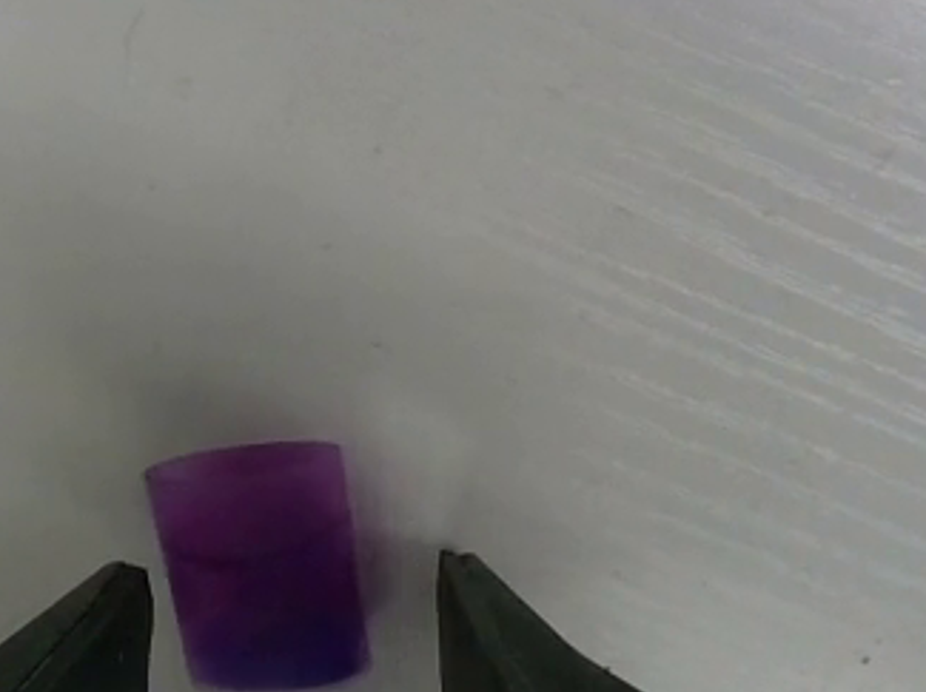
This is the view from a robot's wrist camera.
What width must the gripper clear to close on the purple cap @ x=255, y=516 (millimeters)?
24 mm

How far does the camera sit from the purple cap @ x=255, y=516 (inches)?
5.4 in

